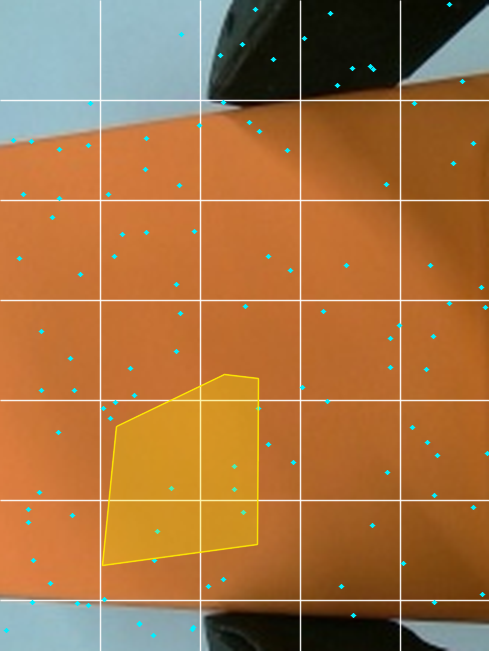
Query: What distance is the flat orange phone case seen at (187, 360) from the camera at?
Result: 89 millimetres
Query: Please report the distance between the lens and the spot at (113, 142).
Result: 97 millimetres
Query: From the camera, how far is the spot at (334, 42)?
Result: 81 millimetres
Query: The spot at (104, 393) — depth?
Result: 92 millimetres
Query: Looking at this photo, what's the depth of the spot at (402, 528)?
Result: 79 millimetres
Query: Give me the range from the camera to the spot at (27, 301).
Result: 97 millimetres
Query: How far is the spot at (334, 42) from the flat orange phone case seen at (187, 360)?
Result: 44 millimetres
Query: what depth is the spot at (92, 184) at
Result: 97 millimetres
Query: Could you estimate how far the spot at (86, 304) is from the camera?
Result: 94 millimetres
